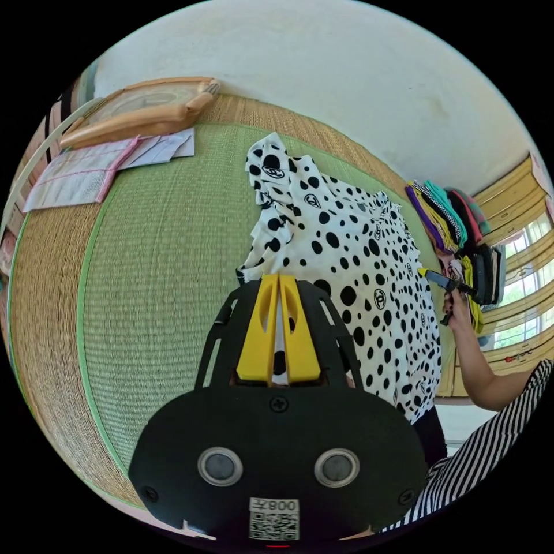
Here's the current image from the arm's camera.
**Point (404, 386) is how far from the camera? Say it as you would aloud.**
Twenty-five centimetres

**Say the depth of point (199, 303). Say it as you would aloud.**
Seventeen centimetres

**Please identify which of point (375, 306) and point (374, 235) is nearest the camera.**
Point (375, 306)

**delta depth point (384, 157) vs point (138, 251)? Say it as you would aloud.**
Forty-five centimetres

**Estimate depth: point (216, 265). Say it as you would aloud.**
Nineteen centimetres

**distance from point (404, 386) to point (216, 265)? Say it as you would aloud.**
Forty-three centimetres

